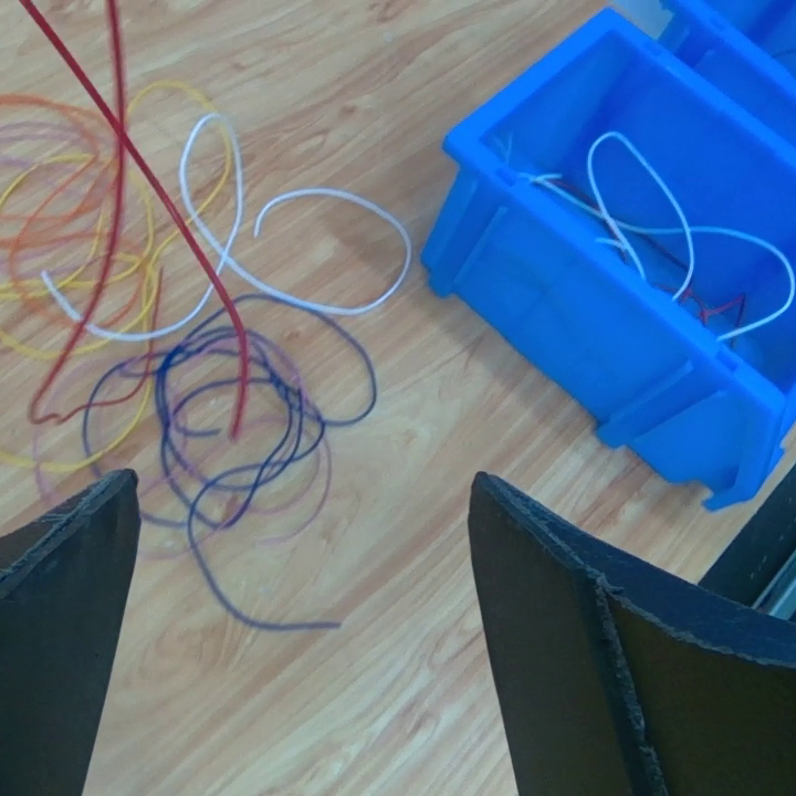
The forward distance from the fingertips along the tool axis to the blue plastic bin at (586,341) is 19.8 centimetres.
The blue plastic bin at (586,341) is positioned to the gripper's right.
